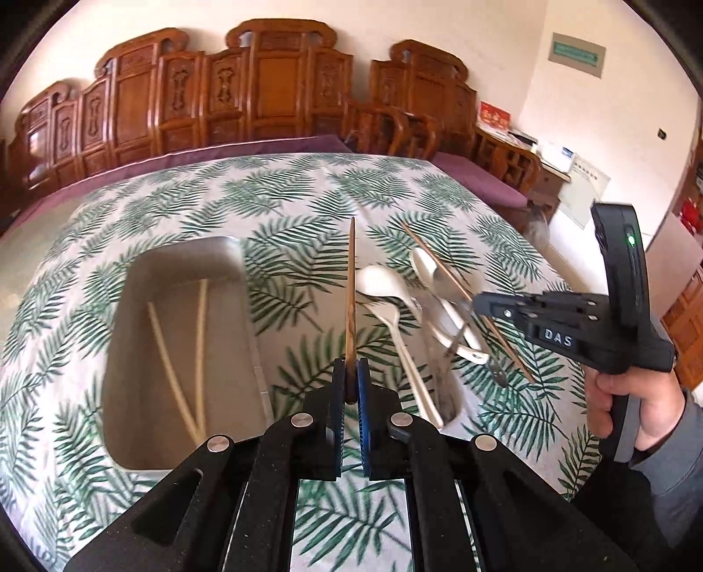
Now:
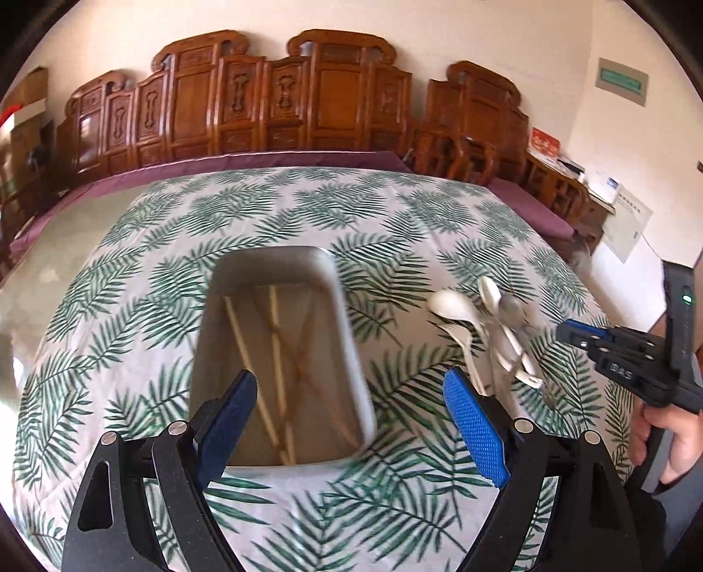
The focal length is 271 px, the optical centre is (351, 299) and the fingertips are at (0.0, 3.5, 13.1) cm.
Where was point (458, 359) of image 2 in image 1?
[387, 339]
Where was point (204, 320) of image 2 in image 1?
[120, 327]
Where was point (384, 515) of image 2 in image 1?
[311, 515]
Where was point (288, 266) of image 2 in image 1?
[201, 259]
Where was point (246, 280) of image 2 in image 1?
[166, 279]
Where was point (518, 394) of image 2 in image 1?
[461, 373]
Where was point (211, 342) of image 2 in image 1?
[130, 347]
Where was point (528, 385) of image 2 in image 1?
[472, 361]
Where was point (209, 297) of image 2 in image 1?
[123, 301]
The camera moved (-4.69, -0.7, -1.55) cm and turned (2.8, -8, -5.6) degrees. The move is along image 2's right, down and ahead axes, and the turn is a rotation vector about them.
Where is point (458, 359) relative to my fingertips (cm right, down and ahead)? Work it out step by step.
Match in image 1: (387, 339)
Lens distortion: too large to triangulate
Depth by eye ≈ 26.2 cm
Right of the camera ≈ 11.2 cm
Down from the camera ≈ 6.3 cm
From the fingertips = (right, down, depth) - fingertips = (11.2, 6.3, 26.2) - (0.0, 3.5, 13.1) = (11.2, 2.8, 13.1) cm
Is that point where the fingertips would close? no
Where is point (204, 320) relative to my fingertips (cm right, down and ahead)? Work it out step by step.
Match in image 1: (120, 327)
Lens distortion: too large to triangulate
Depth by eye ≈ 19.8 cm
Right of the camera ≈ -12.0 cm
Down from the camera ≈ 1.8 cm
From the fingertips = (right, down, depth) - fingertips = (-12.0, 1.8, 19.8) - (0.0, 3.5, 13.1) = (-12.0, -1.7, 6.7) cm
Is that point where the fingertips would close? no
